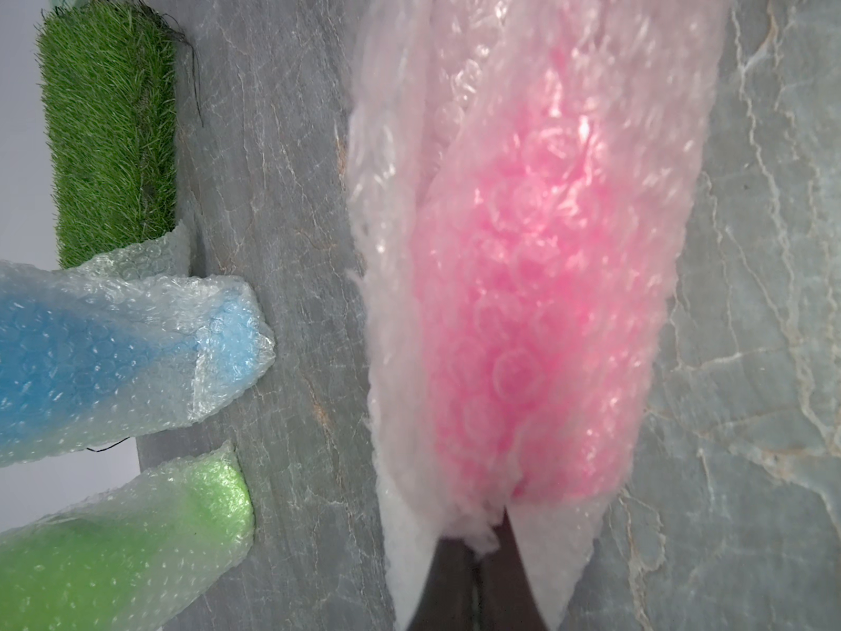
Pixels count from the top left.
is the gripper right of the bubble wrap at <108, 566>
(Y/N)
Y.
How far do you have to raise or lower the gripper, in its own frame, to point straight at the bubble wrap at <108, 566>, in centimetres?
Looks like 14.7 cm down.
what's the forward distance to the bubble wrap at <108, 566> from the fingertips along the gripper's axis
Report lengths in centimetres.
Roughly 6.9 cm.
